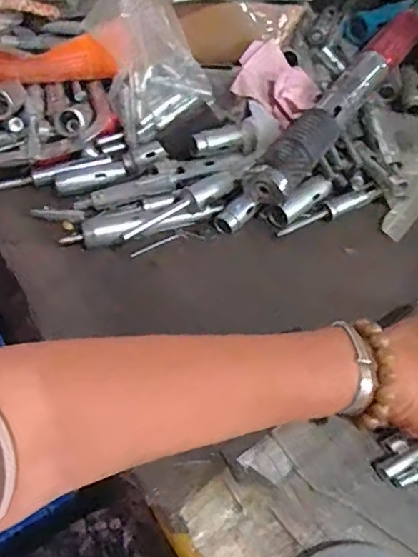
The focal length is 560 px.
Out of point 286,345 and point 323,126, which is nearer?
point 286,345

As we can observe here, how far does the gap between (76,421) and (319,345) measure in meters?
0.153

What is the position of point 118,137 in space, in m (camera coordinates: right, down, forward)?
(-0.094, -0.146, 0.572)

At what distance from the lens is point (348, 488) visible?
0.398m

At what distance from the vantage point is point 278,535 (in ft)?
1.229

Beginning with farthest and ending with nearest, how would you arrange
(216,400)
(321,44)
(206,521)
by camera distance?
(321,44)
(206,521)
(216,400)

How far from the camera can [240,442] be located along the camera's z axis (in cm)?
41.3

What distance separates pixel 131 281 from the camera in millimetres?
506

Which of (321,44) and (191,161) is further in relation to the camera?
(321,44)

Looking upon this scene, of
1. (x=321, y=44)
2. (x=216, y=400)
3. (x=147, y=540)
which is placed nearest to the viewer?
(x=216, y=400)

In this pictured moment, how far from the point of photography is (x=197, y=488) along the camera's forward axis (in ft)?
1.275

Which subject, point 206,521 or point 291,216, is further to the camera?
point 291,216

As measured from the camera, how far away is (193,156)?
21.34 inches

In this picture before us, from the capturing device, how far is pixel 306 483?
0.395m

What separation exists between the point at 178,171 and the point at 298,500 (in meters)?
0.310

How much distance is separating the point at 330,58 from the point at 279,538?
49.1 cm

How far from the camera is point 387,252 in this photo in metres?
0.525

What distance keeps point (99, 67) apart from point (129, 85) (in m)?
0.033

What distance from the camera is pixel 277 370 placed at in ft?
1.132

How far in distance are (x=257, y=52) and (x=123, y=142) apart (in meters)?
0.164

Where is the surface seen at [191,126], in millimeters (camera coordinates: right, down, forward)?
(-18, -151, 551)

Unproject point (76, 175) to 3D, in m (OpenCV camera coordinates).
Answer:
(-0.130, -0.101, 0.542)

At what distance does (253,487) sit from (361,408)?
94mm
